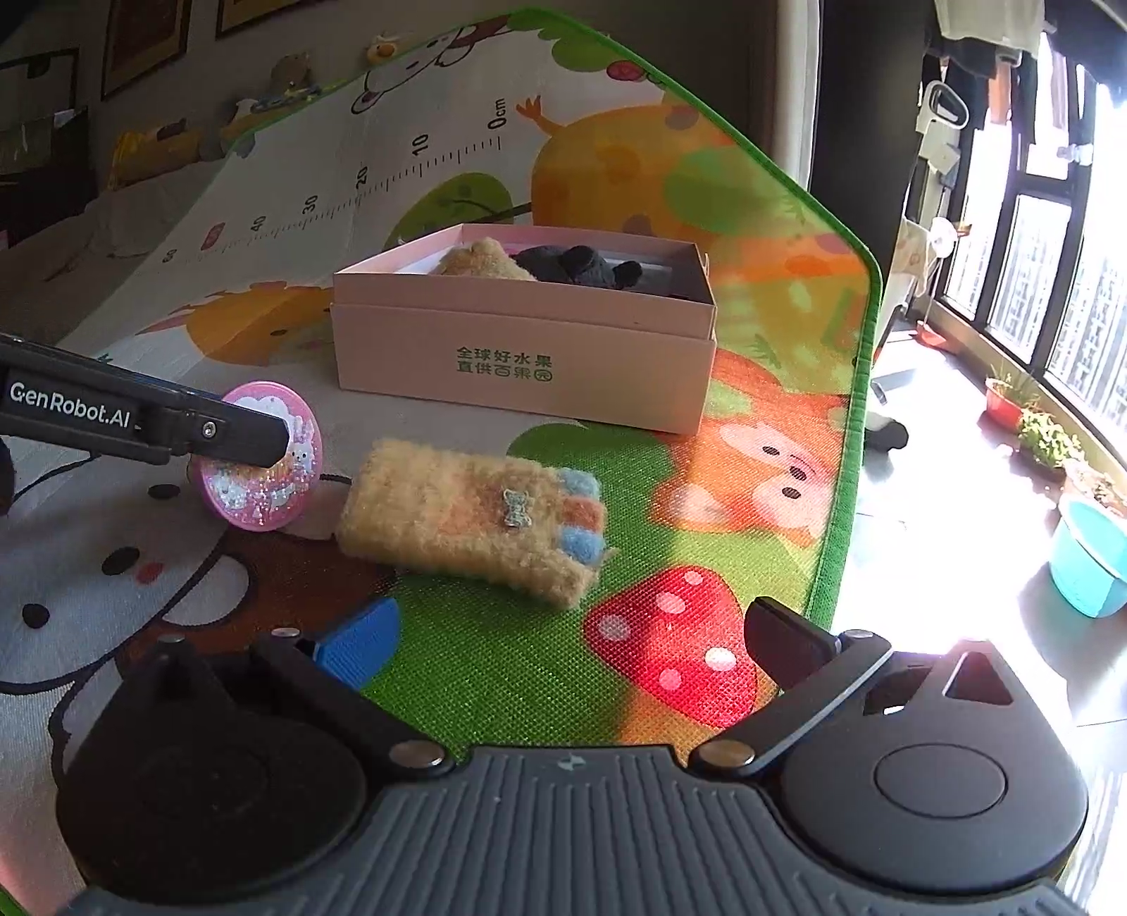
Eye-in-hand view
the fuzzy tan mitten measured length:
8.9 centimeters.
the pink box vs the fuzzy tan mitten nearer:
The fuzzy tan mitten.
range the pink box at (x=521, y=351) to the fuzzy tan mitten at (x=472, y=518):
10.5 centimeters.
